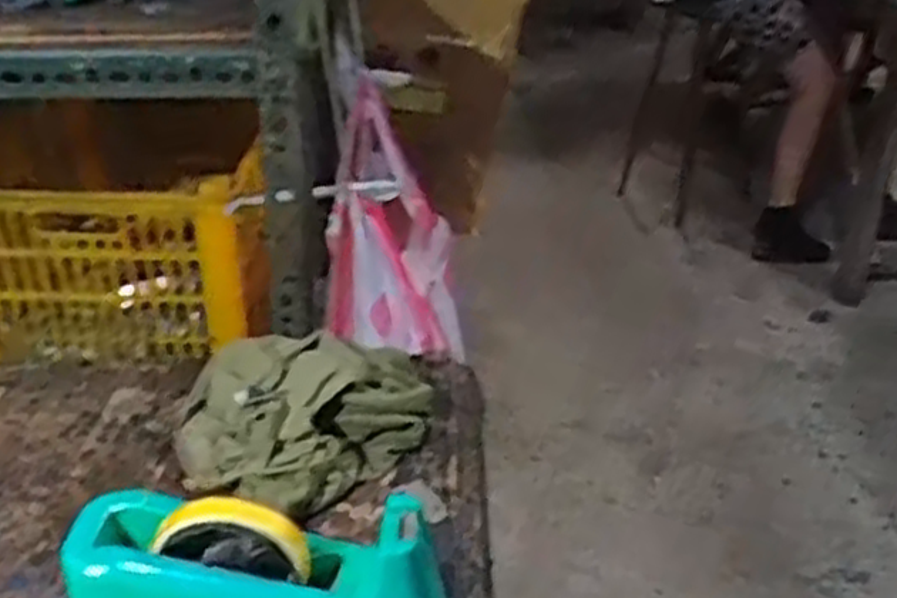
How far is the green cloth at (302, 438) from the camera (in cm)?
73.6
